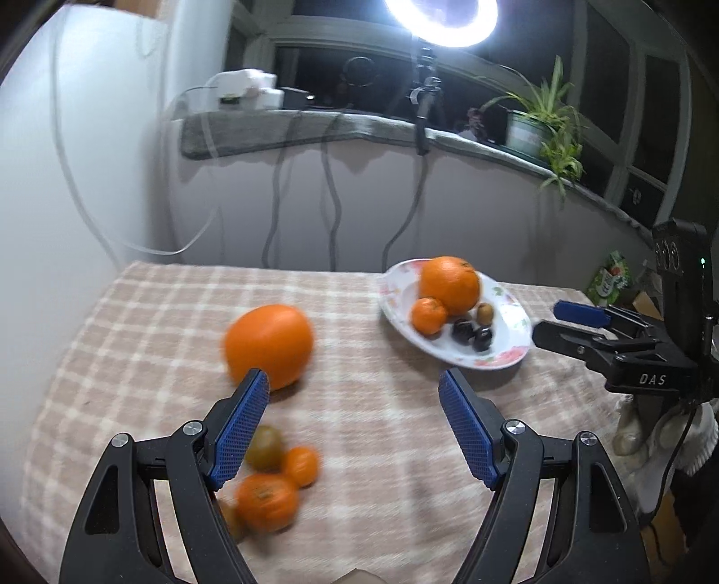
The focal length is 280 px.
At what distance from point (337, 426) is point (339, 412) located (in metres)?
0.014

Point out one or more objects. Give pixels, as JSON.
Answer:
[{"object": "green carton", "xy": [610, 278]}, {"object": "glaring ring lamp", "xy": [442, 21]}]

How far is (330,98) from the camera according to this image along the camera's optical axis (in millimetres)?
974

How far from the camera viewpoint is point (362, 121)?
37.6 centimetres

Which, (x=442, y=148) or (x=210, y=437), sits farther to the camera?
(x=442, y=148)

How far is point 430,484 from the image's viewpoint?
160mm

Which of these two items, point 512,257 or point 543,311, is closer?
point 543,311

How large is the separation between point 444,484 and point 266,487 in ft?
0.408

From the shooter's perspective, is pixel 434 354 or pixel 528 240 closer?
pixel 434 354

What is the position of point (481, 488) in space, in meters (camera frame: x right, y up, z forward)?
(0.096, -0.143, 0.155)

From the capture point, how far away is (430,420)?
0.206 metres

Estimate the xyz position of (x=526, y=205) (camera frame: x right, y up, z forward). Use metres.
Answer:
(0.381, 0.205, 0.499)

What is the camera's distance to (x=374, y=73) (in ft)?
2.947

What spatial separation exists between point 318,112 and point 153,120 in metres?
0.287

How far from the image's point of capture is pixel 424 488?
157mm

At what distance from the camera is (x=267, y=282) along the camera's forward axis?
0.314 meters

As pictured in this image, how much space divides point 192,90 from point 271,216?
0.335 metres

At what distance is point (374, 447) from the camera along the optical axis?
0.182m
